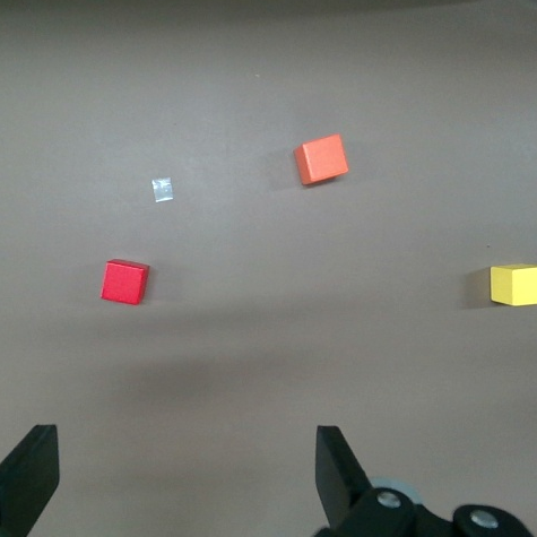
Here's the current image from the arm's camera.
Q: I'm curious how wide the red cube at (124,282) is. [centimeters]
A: 5 cm.
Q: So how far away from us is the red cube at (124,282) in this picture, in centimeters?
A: 55 cm.
